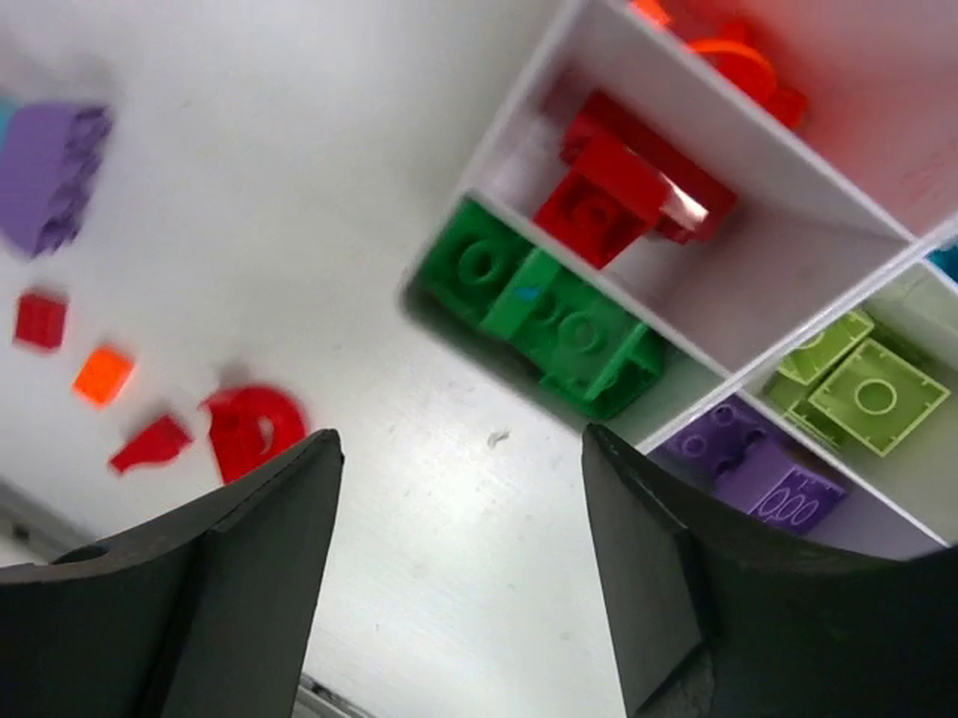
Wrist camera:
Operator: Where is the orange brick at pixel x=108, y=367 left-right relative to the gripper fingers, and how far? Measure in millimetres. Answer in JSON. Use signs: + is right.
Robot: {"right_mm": -165}
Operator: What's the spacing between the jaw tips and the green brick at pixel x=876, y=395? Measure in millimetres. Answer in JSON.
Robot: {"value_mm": 164}
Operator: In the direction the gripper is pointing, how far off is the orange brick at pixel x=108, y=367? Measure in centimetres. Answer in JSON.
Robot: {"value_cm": 9.1}
